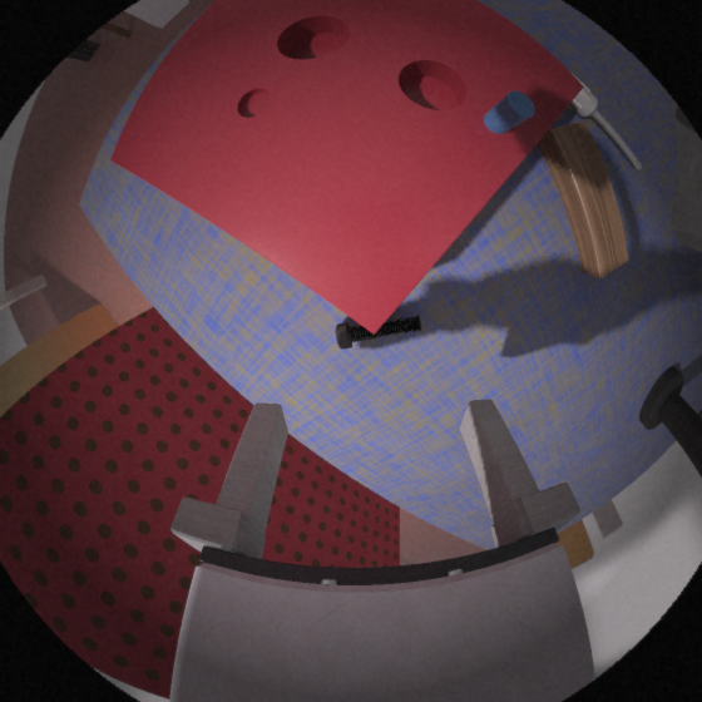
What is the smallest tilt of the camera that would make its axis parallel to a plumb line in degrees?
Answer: 28 degrees
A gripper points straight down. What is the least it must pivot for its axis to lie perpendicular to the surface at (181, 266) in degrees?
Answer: 0 degrees
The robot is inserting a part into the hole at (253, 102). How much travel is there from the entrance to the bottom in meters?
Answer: 0.003 meters
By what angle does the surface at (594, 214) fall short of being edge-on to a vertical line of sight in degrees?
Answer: 89 degrees
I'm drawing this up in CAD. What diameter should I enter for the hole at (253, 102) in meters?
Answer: 0.013 meters
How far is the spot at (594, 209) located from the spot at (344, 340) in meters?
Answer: 0.176 meters
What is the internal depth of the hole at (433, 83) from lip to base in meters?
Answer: 0.012 meters
